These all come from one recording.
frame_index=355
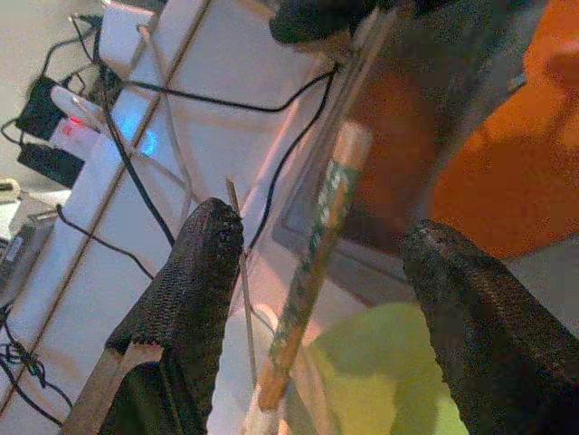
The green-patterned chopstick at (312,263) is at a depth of 13.5 cm.
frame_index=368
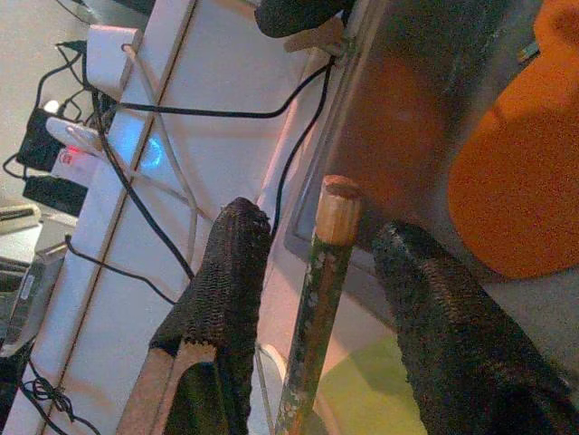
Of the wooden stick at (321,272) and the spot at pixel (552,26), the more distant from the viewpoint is the spot at pixel (552,26).
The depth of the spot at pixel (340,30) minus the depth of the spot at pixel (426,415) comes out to 37.1 cm.
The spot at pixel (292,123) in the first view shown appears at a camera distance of 52.6 cm.
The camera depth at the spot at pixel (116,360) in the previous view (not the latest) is 6.0 cm.
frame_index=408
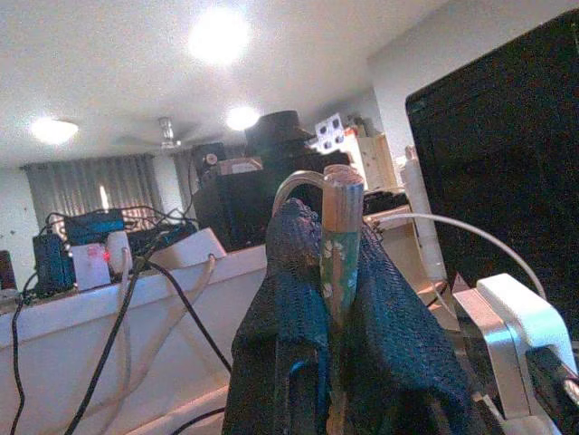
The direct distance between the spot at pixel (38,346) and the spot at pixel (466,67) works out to 73.3 cm.
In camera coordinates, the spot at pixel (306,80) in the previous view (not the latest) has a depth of 48.9 cm.
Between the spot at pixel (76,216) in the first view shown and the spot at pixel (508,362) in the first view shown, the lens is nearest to the spot at pixel (508,362) in the first view shown.
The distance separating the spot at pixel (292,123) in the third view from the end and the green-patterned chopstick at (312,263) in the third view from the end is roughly 42.1 cm.
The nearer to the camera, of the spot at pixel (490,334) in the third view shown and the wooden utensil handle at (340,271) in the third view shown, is the wooden utensil handle at (340,271) in the third view shown.
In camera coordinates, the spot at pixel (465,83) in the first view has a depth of 49.7 cm.
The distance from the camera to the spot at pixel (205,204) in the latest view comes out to 78.3 cm.
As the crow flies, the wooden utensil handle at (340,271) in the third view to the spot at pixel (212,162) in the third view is 79.9 cm.
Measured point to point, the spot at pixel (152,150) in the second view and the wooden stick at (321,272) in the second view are 42.6 cm apart.
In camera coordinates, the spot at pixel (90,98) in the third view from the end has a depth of 46.5 cm.
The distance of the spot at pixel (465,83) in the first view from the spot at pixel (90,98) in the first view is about 49.6 cm.
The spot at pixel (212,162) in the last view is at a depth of 83.0 cm.
